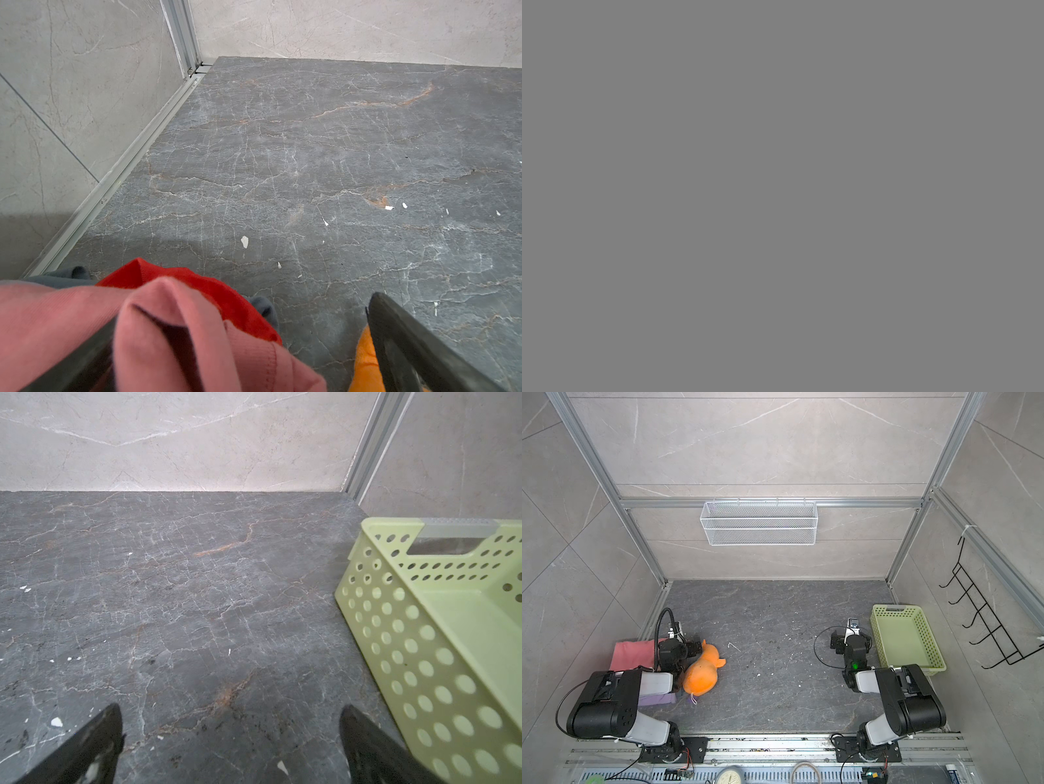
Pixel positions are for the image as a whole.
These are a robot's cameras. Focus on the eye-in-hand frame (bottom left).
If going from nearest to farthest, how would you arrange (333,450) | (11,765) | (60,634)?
(11,765) → (60,634) → (333,450)

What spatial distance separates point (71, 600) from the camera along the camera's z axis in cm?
20.1

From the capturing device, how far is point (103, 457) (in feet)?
1.116

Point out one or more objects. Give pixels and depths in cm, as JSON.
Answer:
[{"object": "pale green perforated basket", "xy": [407, 629], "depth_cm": 16.4}]

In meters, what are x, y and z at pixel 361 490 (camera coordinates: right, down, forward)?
(0.198, -0.186, 0.477)

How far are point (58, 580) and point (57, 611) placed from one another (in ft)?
0.144

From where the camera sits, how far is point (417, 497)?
0.383 m

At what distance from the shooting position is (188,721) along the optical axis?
156mm

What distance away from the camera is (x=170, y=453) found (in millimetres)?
364

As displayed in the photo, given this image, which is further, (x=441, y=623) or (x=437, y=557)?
(x=437, y=557)

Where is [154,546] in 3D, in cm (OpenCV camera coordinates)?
(-14.1, -5.2, 27.4)

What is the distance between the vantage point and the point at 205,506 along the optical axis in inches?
13.98

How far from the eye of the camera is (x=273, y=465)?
425 millimetres

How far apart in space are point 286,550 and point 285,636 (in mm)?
129

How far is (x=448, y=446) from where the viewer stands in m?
0.341

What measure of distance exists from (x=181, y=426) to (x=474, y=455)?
1.330 ft

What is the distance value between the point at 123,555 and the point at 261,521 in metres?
0.203

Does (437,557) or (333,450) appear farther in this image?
(333,450)
